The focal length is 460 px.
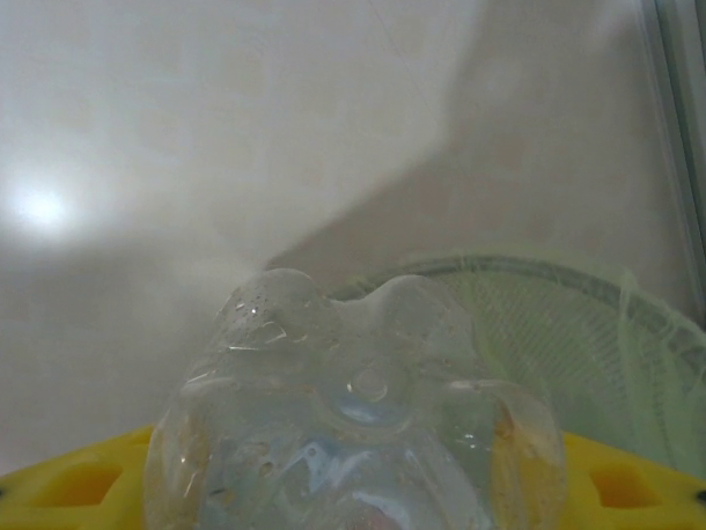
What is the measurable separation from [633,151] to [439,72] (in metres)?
0.171

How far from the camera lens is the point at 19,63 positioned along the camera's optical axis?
0.246 m

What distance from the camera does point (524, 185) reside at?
1.131 ft

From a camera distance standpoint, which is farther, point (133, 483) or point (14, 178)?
point (14, 178)

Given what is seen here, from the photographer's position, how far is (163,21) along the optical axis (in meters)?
0.251

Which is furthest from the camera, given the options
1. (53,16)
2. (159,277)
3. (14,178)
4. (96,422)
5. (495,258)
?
(96,422)

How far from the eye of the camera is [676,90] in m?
0.319

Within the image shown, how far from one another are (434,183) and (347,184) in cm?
6.4

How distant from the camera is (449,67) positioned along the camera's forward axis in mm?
293

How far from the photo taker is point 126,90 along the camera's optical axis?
0.263 metres

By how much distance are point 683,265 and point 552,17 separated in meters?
0.258

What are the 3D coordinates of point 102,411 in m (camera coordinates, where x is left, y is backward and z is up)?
(0.205, -0.365, -0.120)

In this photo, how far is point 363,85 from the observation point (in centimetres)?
28.8

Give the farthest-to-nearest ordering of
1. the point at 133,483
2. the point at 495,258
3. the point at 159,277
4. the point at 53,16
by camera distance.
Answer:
the point at 159,277 → the point at 53,16 → the point at 495,258 → the point at 133,483

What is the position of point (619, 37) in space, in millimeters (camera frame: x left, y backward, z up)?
(-177, -304, 151)

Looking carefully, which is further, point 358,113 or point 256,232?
point 256,232

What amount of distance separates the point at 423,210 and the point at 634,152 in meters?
0.169

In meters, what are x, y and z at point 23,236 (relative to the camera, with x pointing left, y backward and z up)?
(0.213, -0.288, 0.018)

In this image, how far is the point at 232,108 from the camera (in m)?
0.279

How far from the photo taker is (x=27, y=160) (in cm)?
26.8

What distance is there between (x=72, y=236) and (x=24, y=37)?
0.383ft

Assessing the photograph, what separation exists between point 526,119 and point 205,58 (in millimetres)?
215

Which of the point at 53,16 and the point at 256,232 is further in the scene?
the point at 256,232
